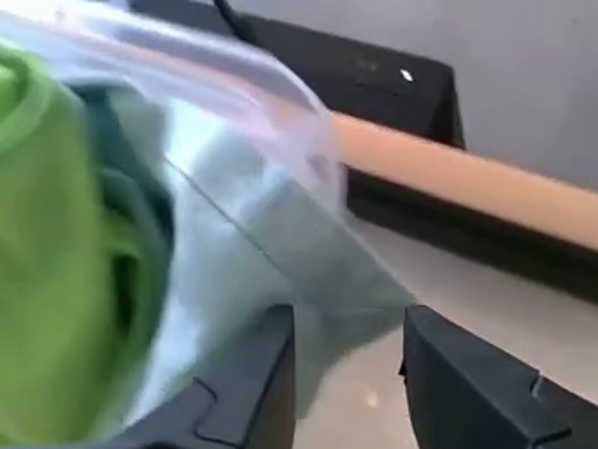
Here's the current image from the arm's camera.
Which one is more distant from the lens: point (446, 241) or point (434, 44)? Point (434, 44)
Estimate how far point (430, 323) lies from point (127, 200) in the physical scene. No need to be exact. 4 inches
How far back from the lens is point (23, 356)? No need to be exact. 6 inches
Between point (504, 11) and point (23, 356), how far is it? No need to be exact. 48 inches
